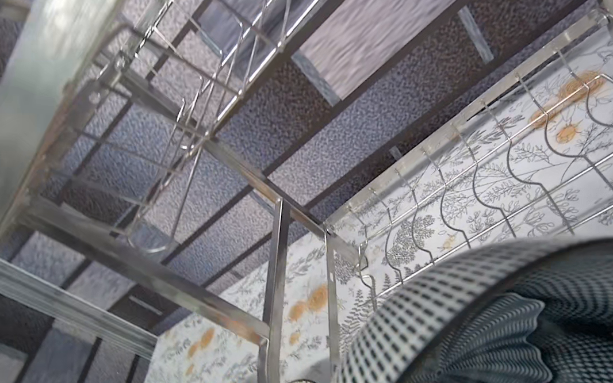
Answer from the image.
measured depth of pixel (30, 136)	13.4 cm
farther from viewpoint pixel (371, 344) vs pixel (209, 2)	pixel (209, 2)
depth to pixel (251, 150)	56.2 cm
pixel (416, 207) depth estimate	46.2 cm
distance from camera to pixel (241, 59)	49.4 cm
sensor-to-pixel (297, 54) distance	48.9 cm
